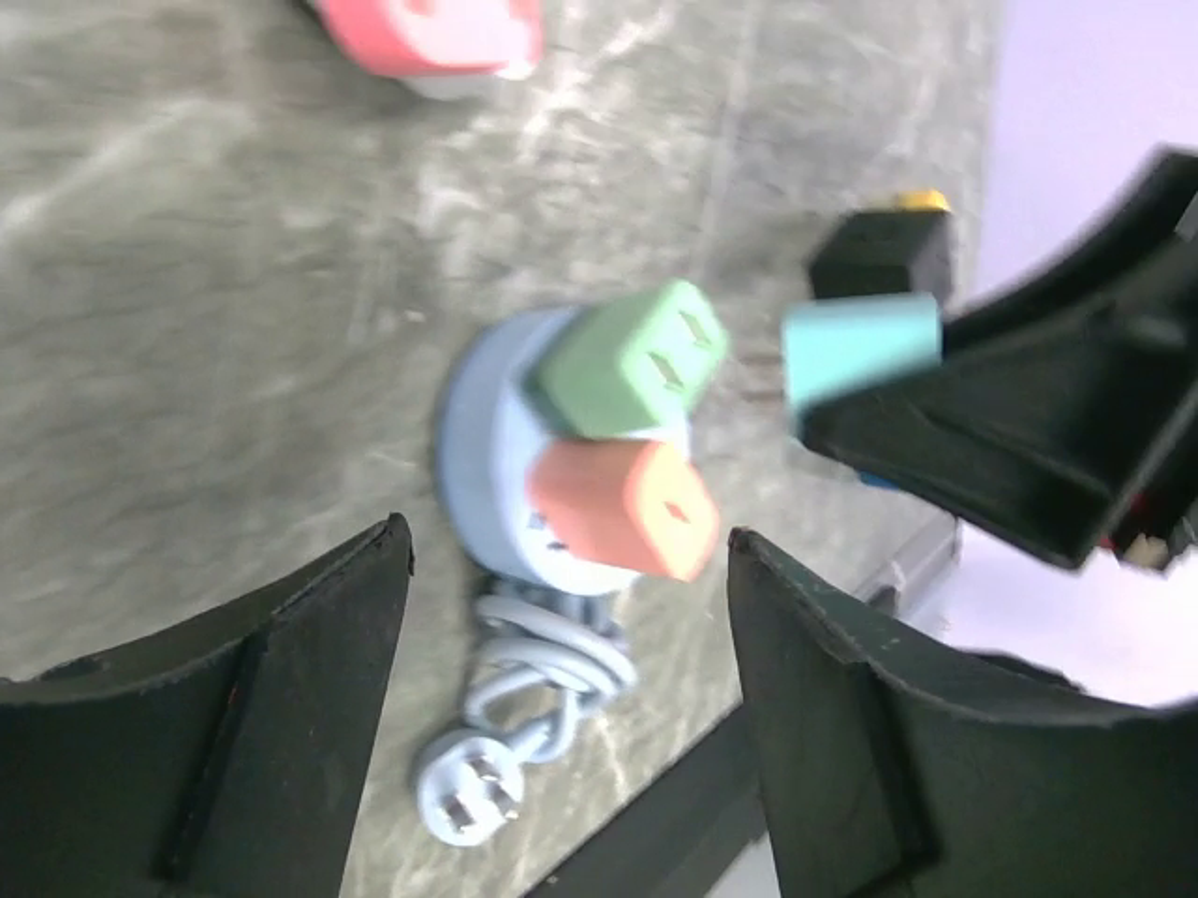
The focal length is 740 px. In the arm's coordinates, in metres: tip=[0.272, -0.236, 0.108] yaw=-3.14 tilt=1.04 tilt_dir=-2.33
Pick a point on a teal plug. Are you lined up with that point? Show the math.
Teal plug: at (847, 345)
Where the gripper would land if lowered straight down: (320, 466)
Offset right in the picture ~ 0.099 m
Offset up in the picture ~ 0.037 m
Picture right, in the arm's axes = (cos(yaw), sin(yaw)) = (cos(-3.14), sin(-3.14)) = (-1.000, -0.002)
Picture up, in the arm's axes = (-sin(yaw), cos(yaw)) = (0.002, -1.000)
Move = offset right * picture right + offset up * picture up = 0.099 * (-1.000, -0.002) + 0.037 * (0.002, -1.000) = (-0.099, -0.037) m
New position = tip + move = (0.272, -0.236) + (-0.099, -0.037) = (0.173, -0.273) m
Distance to move = sqrt((-0.099)**2 + (-0.037)**2) = 0.106 m
Lined up (within 0.02 m)? 0.106 >= 0.02, so no
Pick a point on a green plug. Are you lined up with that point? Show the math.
Green plug: at (639, 360)
Where the gripper would land if lowered straight down: (320, 466)
Offset right in the picture ~ 0.048 m
Offset up in the picture ~ 0.033 m
Picture right, in the arm's axes = (cos(yaw), sin(yaw)) = (cos(-3.14), sin(-3.14)) = (-1.000, -0.002)
Picture up, in the arm's axes = (-sin(yaw), cos(yaw)) = (0.002, -1.000)
Move = offset right * picture right + offset up * picture up = 0.048 * (-1.000, -0.002) + 0.033 * (0.002, -1.000) = (-0.048, -0.033) m
New position = tip + move = (0.272, -0.236) + (-0.048, -0.033) = (0.224, -0.269) m
Distance to move = sqrt((-0.048)**2 + (-0.033)**2) = 0.058 m
Lined up (within 0.02 m)? 0.058 >= 0.02, so no
